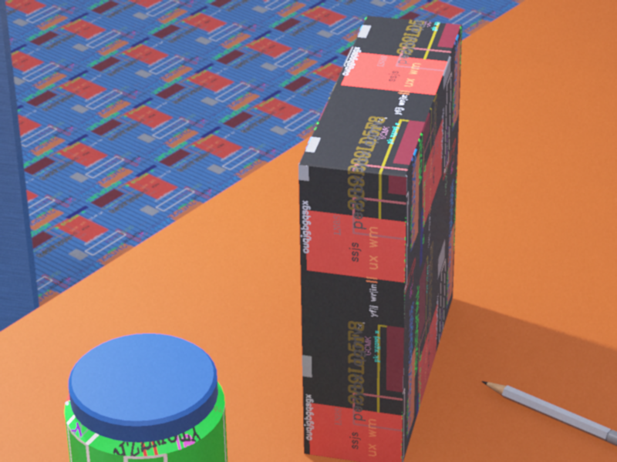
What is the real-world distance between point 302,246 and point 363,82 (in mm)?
112

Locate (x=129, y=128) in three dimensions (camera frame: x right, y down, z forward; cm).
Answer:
(-29.5, -16.8, 319.0)

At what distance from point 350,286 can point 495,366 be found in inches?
7.34

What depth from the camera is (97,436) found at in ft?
3.411

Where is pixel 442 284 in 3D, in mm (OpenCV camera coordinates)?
(87, 35, 1255)

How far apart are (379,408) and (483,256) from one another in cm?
24.0

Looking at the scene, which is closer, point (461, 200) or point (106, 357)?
point (106, 357)

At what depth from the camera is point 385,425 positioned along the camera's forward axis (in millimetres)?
1155

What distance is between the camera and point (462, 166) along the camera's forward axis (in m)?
1.458

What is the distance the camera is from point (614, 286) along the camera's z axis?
1.327 meters

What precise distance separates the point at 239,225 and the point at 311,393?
26.6cm

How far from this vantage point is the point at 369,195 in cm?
106.8

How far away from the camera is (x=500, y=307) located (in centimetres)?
130.8

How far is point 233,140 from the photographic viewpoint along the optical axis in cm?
315.5

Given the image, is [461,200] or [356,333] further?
[461,200]

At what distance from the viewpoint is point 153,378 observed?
1056 mm

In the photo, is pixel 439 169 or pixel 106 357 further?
pixel 439 169

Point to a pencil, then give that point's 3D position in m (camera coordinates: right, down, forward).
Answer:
(555, 413), at (0.153, 0.113, 1.203)
